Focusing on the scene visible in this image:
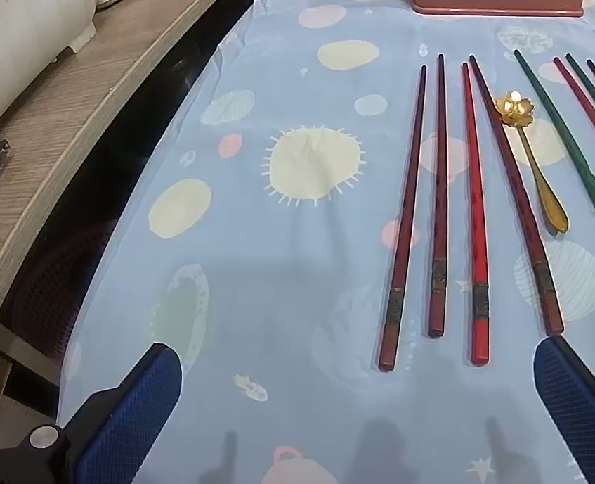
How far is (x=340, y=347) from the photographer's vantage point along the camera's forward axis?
0.642 feet

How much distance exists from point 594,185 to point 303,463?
21.5 centimetres

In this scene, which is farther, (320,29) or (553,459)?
(320,29)

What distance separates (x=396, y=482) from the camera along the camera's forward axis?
151 mm

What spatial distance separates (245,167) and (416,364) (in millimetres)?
169

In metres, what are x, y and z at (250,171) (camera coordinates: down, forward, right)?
(-0.046, 0.280, -0.031)

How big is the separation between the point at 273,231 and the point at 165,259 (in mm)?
69

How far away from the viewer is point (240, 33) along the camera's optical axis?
16.38 inches

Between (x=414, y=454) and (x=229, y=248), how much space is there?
14.9 cm

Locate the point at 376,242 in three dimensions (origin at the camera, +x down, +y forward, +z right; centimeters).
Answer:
(0.0, 22.6, 4.1)

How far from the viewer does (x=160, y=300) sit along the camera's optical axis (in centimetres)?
23.7

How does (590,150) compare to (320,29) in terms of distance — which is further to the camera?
(320,29)

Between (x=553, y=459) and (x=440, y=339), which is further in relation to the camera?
(x=440, y=339)

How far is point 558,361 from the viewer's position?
92 millimetres

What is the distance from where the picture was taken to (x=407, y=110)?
0.933ft

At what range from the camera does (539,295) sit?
183mm

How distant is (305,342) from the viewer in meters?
0.201

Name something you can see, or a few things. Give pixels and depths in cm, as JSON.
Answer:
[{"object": "gold spoon", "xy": [536, 164], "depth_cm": 23.1}]
